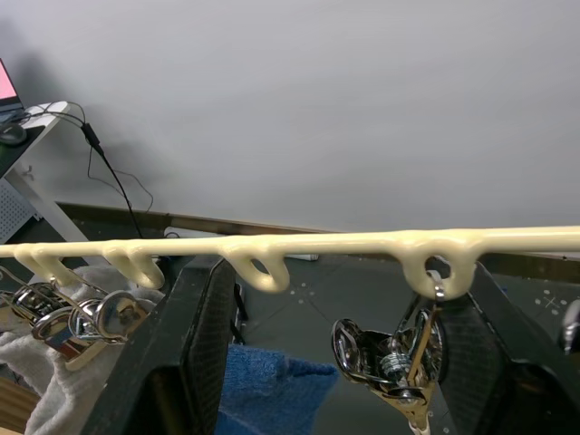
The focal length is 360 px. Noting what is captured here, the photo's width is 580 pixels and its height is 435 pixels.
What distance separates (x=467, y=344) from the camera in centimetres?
7.4

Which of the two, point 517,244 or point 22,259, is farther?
point 22,259

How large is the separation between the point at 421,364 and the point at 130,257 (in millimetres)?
80

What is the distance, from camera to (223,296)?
8.9 centimetres

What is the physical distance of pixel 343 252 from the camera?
0.081 m

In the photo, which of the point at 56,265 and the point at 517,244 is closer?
the point at 517,244

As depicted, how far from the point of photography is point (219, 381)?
0.261 ft

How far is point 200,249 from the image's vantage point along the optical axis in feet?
0.293

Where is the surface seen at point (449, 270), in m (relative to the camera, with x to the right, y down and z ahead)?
(0.033, 0.012, 0.076)

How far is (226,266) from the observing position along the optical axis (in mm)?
91

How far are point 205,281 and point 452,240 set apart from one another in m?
0.053

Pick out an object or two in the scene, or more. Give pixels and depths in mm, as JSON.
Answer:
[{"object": "free clip", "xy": [399, 360], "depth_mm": 89}]

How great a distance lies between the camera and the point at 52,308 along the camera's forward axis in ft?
0.398

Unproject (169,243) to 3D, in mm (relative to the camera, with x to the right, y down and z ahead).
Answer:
(-33, 8, 94)

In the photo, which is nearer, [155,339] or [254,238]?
[155,339]

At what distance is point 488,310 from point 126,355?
69 mm

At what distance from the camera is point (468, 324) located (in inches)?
2.91

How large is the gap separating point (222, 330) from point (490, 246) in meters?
0.060
